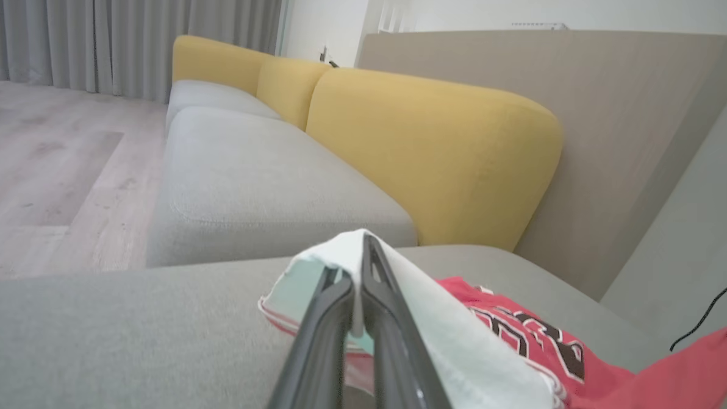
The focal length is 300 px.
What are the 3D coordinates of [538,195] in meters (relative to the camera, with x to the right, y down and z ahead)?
(0.461, -0.022, 0.796)

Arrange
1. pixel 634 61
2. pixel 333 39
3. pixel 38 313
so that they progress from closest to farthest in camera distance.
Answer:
pixel 38 313, pixel 634 61, pixel 333 39

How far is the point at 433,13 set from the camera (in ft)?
5.27

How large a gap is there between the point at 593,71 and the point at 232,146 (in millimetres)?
954

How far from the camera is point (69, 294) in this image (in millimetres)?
237

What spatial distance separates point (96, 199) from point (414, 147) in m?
1.13

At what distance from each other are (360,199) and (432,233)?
0.689ft

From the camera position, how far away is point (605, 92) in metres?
0.74

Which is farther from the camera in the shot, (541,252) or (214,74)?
(214,74)

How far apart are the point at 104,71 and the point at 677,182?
12.308 feet

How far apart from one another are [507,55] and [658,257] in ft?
2.44

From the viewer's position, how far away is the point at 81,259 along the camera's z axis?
0.75m

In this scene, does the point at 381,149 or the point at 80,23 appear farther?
the point at 80,23

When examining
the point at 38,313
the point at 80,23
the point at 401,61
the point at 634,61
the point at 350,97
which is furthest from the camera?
the point at 80,23

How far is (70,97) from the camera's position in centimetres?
217.0

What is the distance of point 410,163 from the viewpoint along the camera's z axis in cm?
84.8

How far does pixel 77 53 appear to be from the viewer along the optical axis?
7.835 feet

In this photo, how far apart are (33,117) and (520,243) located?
2.55 metres

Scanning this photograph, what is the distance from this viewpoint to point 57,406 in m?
0.15

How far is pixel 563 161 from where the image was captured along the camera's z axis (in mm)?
812

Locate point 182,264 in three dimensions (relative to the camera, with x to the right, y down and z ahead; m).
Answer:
(-0.302, 0.100, 0.480)

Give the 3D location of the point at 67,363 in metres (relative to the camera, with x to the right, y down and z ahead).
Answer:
(-0.200, 0.107, 0.180)

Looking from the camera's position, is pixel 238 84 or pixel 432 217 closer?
pixel 432 217
